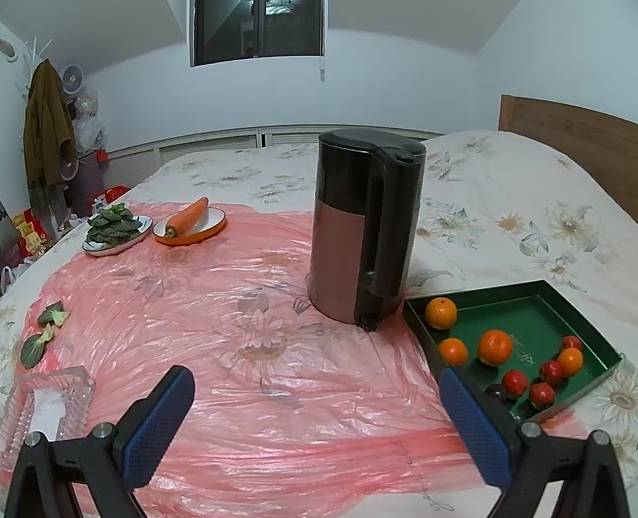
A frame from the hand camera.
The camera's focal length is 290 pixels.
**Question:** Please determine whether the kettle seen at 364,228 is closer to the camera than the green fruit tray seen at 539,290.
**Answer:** Yes

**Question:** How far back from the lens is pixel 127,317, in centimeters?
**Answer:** 36 centimeters

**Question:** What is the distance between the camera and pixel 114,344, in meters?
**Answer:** 0.31 meters

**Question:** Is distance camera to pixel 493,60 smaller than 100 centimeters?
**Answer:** No

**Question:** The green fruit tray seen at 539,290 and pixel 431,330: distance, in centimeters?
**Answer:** 27 centimeters

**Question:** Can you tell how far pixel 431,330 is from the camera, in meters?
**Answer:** 0.36 meters

